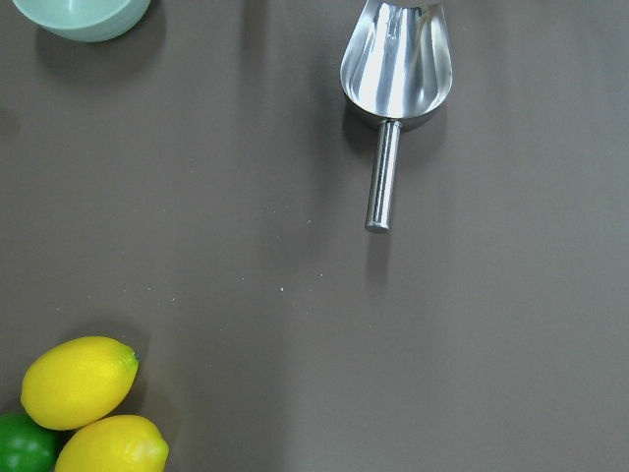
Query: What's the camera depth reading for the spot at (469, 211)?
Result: ~40.6 centimeters
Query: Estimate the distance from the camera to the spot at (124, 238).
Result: ~41.8 centimeters
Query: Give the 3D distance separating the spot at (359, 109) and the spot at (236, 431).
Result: ~29.2 centimeters
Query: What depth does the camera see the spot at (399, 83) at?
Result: ~41.3 centimeters
